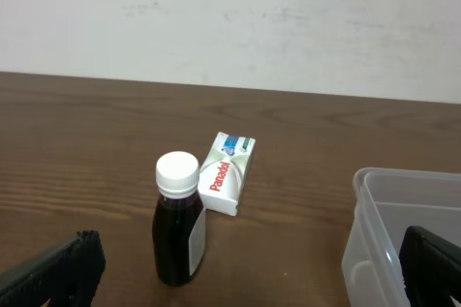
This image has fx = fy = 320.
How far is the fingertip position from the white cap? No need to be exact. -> 13 cm
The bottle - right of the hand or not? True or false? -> false
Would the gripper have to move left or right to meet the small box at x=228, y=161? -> left
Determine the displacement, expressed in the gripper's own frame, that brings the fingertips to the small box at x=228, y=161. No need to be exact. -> 2 cm left; 12 cm down; 24 cm forward
